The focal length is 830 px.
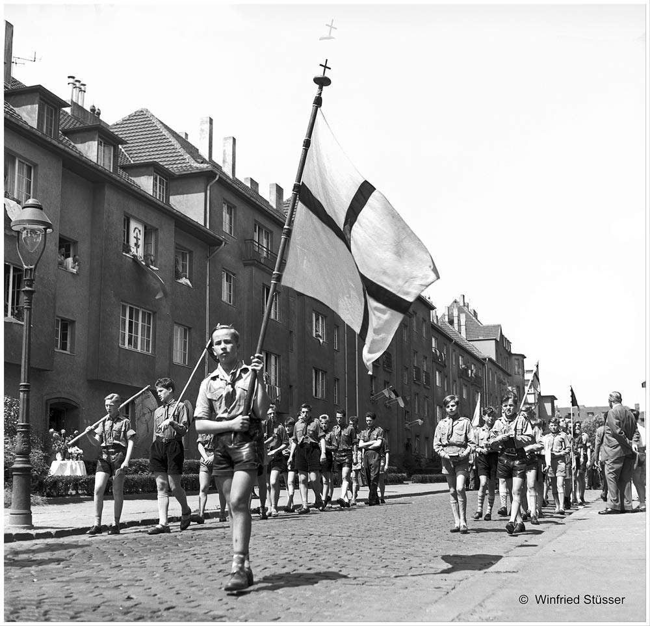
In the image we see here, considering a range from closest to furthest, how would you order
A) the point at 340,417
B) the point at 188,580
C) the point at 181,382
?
the point at 188,580, the point at 340,417, the point at 181,382

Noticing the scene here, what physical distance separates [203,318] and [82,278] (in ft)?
23.0

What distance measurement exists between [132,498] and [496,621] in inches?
636

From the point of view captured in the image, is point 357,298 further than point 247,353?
No

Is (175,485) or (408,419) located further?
(408,419)

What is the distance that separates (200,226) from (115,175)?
5193 mm

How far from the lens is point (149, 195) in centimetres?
2748

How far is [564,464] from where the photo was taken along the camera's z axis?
15.4 meters

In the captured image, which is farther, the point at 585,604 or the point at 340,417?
the point at 340,417

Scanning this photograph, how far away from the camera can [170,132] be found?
36469 millimetres

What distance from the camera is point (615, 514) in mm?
13711

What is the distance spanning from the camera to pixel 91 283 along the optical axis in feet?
81.1

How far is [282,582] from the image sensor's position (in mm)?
6148

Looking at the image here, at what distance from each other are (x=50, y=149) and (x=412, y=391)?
126 feet

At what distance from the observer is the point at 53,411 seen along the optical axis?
2333 centimetres

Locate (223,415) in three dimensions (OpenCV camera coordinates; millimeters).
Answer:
(-751, 758, 6105)

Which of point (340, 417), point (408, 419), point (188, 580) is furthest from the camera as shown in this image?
point (408, 419)

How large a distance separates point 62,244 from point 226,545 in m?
17.2

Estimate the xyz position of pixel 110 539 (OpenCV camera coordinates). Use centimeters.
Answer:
(-255, 269, 980)

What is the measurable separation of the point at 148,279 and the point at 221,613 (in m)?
22.9

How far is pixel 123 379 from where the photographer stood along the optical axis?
996 inches

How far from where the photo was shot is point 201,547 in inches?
344

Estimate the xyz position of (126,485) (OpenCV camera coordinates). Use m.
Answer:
(-4.71, 4.08, 19.61)
